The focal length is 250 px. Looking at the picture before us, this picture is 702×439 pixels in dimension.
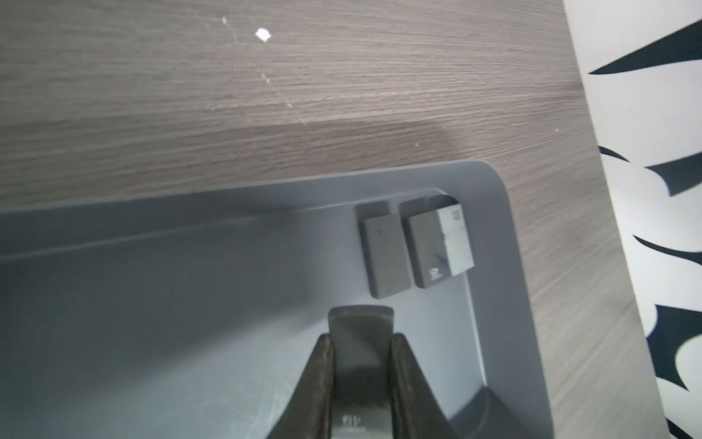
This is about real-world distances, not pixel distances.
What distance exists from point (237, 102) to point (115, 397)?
132 mm

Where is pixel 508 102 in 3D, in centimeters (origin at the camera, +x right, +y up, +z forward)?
(15.2, 10.3, 24.7)

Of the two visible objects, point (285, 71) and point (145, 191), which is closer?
point (145, 191)

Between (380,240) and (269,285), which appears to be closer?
(269,285)

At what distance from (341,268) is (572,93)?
0.387 m

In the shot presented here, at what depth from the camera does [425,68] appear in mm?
198

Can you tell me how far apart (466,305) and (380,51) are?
0.189 meters

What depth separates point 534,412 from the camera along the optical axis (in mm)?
165

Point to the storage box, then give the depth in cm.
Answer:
(502, 265), 16.9 cm

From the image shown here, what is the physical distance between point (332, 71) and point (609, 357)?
41.1cm

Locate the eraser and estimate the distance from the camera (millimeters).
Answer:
[360,323], 80 millimeters

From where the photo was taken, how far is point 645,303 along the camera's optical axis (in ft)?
1.234

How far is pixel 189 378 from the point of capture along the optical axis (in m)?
0.109

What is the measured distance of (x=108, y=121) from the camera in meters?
0.106

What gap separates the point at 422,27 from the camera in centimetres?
20.2

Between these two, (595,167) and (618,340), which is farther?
(595,167)

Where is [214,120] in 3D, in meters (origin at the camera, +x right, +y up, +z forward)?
(-0.073, 0.043, 0.124)

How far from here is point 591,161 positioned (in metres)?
0.325

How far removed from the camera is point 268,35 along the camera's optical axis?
14.2cm
